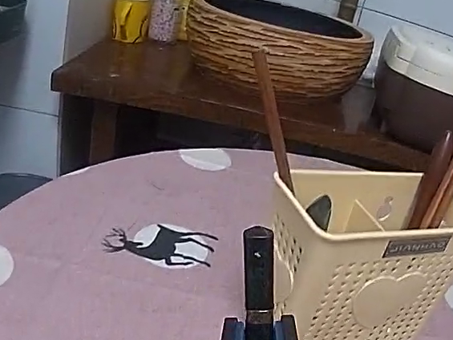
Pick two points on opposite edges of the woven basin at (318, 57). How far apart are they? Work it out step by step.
True span ≈ 33.8 cm
Edges: (188, 27), (362, 71)
Span in pixels = sqrt((362 - 188)^2 + (71 - 27)^2) = 179 px
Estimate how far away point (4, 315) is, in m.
0.341
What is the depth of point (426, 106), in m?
0.798
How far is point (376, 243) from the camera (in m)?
0.272
